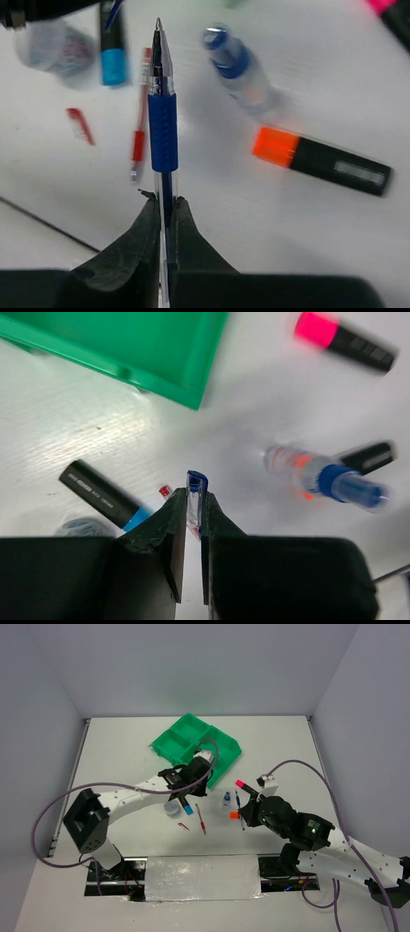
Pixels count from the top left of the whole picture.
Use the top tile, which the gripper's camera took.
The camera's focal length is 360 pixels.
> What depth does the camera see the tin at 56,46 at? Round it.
13 inches
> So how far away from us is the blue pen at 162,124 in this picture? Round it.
5 inches
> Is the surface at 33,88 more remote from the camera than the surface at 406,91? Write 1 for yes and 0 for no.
1
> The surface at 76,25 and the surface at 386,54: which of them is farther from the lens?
the surface at 76,25
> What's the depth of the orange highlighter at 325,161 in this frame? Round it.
11 inches
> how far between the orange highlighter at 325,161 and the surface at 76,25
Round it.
12 inches
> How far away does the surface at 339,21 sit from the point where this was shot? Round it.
12 inches
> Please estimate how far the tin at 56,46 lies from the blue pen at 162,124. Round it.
10 inches
